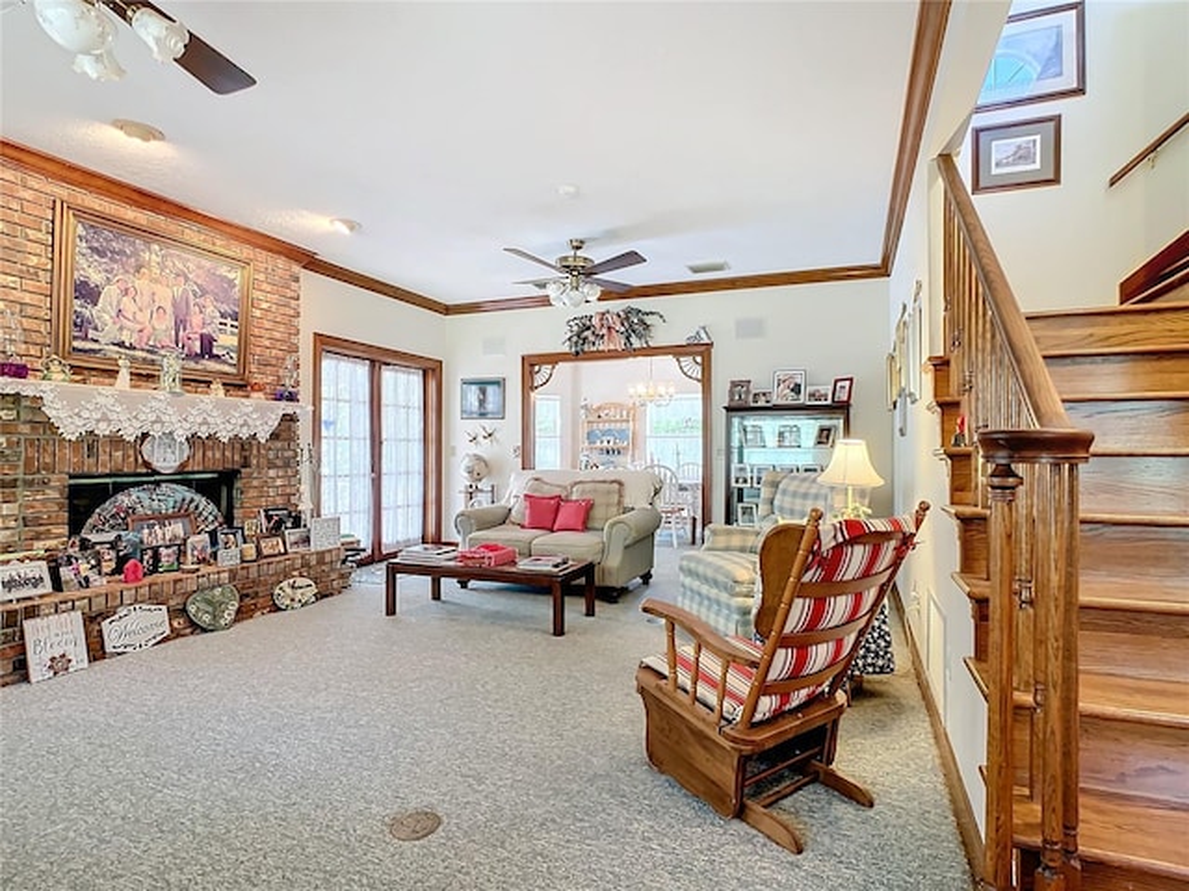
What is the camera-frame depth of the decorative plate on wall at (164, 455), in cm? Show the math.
Edge pixels: (139, 452), (190, 452)
Actual span across the line of sight ≈ 33.2 cm
Span in pixels = 190 - 139 = 51 px
Focal length ≈ 670 px
Distance from the camera = focal length * actual span / span in pixels = 670 * 33.2 / 51 = 436.2 cm
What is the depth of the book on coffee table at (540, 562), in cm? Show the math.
Edge pixels: (517, 563), (570, 563)
Actual span across the line of sight ≈ 34.9 cm
Span in pixels = 570 - 517 = 53 px
Distance from the camera = focal length * actual span / span in pixels = 670 * 34.9 / 53 = 441.2 cm
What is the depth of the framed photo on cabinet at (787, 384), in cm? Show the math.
Edge pixels: (789, 369), (789, 403)
Actual span across the line of sight ≈ 32.4 cm
Span in pixels = 403 - 369 = 34 px
Distance from the camera = focal length * actual span / span in pixels = 670 * 32.4 / 34 = 638.5 cm
